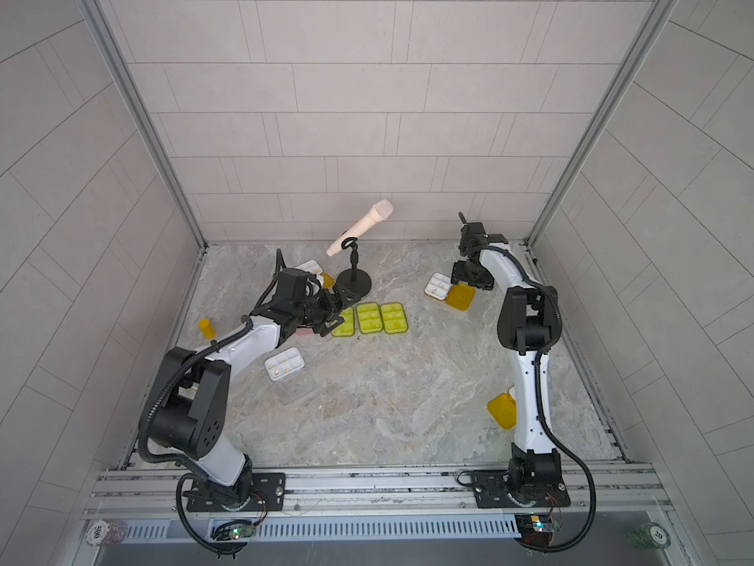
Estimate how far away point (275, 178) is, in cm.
107.3
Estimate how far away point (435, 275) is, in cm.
111.8
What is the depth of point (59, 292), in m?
0.68
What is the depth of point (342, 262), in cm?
116.2
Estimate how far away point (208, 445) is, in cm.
47.1
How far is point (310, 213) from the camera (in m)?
1.17
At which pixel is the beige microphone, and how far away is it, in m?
(381, 210), 0.865 m
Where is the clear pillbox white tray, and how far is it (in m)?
(278, 365), 0.913 m
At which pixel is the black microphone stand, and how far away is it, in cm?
(359, 281), 111.3 cm
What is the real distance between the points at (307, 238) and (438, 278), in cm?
48.0
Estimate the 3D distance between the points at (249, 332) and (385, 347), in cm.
47.6
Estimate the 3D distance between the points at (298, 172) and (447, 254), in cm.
56.8
